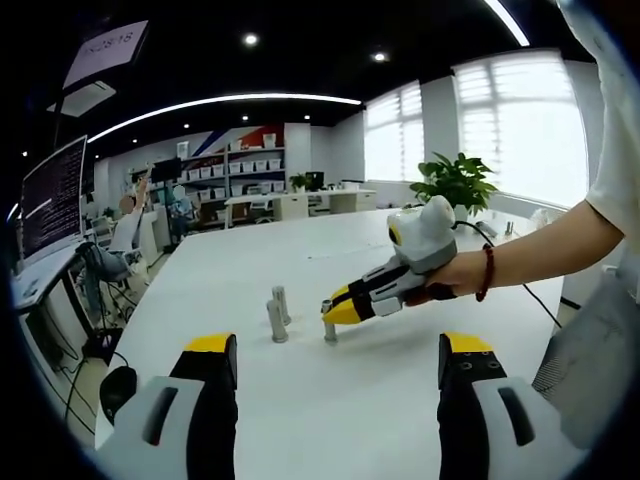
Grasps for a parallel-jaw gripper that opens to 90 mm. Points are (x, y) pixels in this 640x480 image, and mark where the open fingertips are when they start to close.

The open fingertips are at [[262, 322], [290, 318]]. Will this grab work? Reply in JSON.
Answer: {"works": true}

